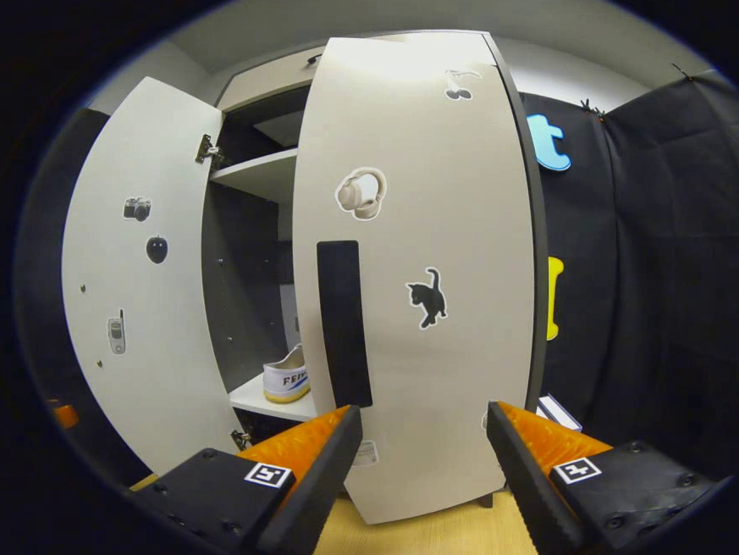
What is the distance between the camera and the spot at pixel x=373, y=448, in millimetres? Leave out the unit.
284
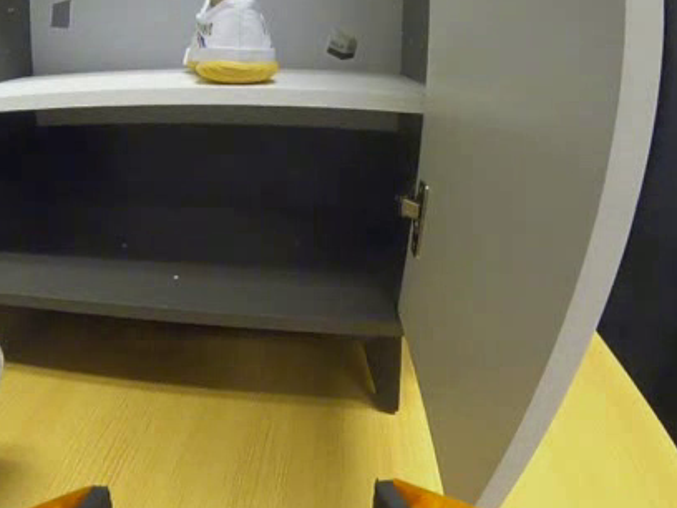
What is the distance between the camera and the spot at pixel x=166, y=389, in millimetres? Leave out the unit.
506
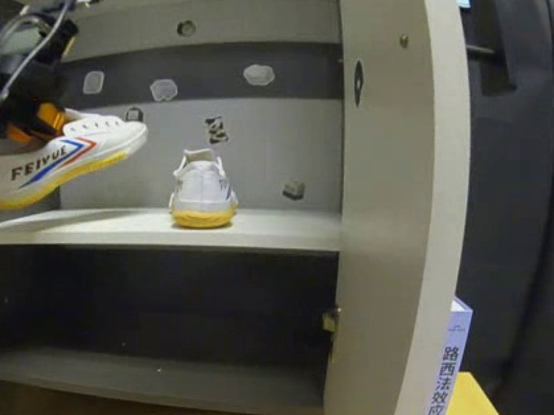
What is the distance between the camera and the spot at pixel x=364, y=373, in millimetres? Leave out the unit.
242
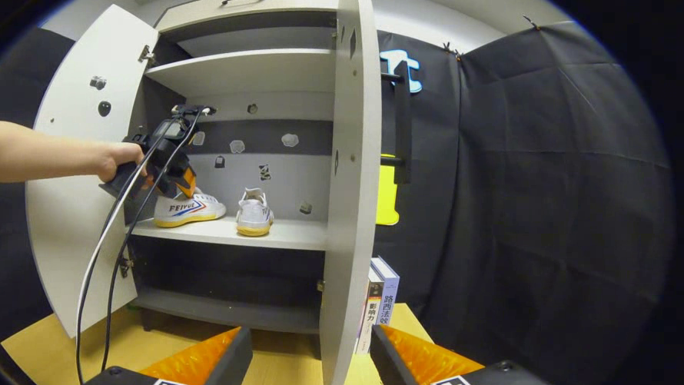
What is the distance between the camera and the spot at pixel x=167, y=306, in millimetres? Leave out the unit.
388
